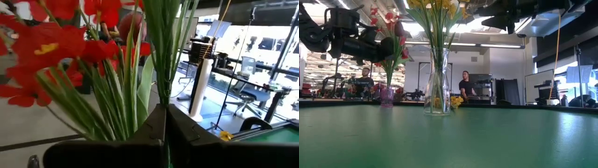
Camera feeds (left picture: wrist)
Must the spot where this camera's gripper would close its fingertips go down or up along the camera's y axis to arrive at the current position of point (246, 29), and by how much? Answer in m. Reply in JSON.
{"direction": "up", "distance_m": 1.202}

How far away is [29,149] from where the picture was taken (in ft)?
4.26

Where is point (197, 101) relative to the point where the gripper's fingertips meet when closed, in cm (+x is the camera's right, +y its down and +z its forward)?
(74.1, 22.6, 230.7)

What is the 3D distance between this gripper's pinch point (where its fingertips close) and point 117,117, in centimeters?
4.4

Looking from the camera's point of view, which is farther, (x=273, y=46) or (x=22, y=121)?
(x=273, y=46)

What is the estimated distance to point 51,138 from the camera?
1457mm

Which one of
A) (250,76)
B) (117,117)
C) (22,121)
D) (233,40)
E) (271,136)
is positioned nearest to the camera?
(117,117)

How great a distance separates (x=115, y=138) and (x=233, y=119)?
307.1cm

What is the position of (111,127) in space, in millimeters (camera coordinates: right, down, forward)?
(-34, 35, 128)

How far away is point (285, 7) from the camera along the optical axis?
109.27 inches

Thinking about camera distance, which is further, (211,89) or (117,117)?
(211,89)

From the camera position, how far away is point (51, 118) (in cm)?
176.8

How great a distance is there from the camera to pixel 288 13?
9.011 feet

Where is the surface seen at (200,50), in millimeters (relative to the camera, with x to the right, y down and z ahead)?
(806, -582, 2466)

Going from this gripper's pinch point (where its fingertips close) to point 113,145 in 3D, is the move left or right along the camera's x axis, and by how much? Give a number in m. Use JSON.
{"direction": "left", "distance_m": 0.019}

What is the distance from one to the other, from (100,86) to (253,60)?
340.3cm

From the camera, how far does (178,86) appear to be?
401.4 cm

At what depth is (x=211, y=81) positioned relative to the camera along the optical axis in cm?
379.7

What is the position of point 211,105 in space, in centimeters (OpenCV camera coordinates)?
(127.3, 40.7, 314.6)

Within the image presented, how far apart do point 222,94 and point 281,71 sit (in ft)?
3.81

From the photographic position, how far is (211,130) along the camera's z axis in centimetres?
223.2

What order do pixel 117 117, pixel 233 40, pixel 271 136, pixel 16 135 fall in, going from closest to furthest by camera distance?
1. pixel 117 117
2. pixel 271 136
3. pixel 16 135
4. pixel 233 40

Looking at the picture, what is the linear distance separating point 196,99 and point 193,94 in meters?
0.11

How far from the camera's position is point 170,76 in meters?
0.10

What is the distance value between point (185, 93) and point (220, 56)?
125.2 centimetres

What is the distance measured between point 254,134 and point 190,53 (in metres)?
2.36
